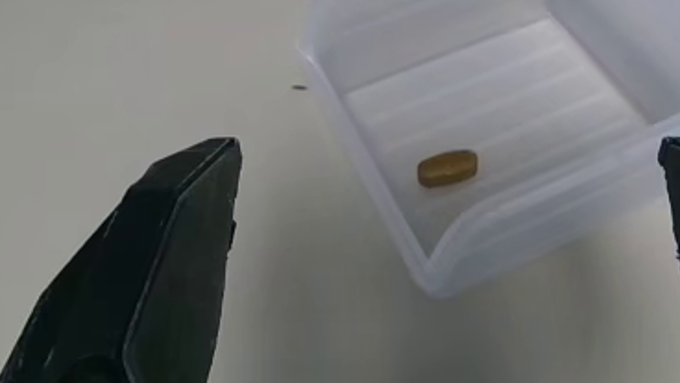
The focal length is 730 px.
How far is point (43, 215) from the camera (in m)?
0.213
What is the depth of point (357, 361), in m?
0.185
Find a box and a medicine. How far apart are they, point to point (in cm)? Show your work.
Box: at (523, 39), depth: about 24.9 cm
Medicine: at (446, 169), depth: about 21.0 cm
Offset in the image plane: about 5.1 cm
Depth offset = 24.9 - 21.0 = 3.9 cm
Distance = sqrt(offset in the image plane^2 + depth offset^2) = sqrt(5.1^2 + 3.9^2) = 6.4 cm
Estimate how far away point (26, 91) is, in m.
0.244
